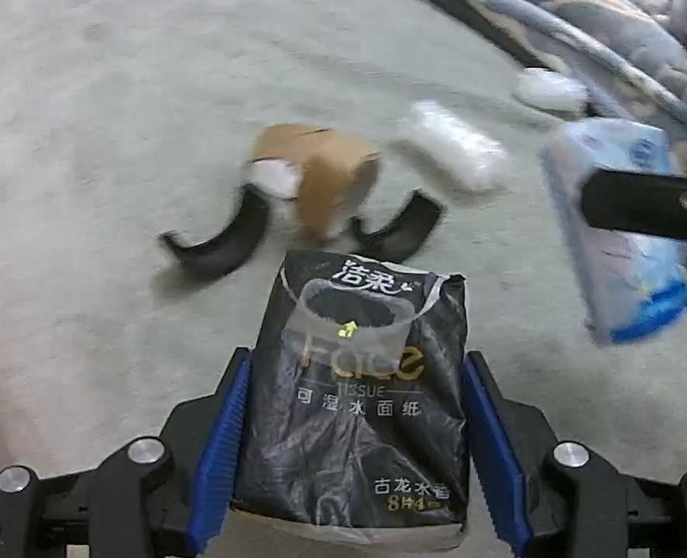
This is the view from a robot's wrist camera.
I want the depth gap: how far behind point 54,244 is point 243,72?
108 mm
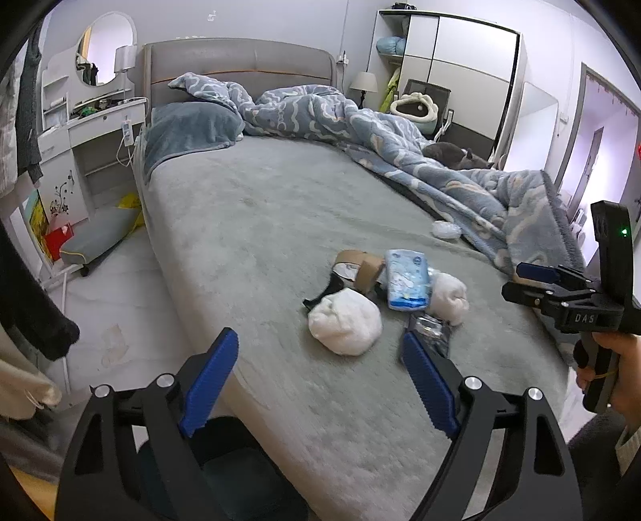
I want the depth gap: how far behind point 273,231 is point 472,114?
1097 mm
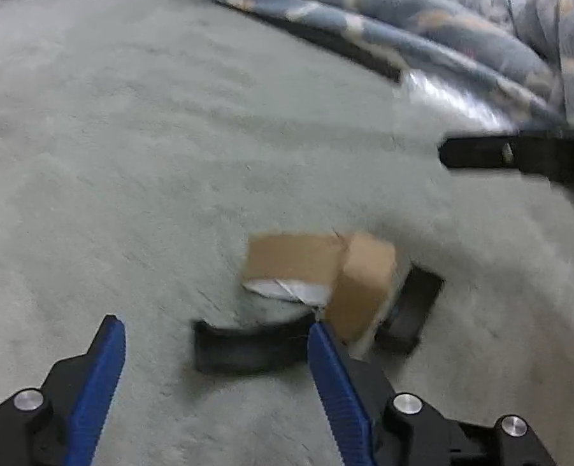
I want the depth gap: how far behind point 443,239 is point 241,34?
215 mm
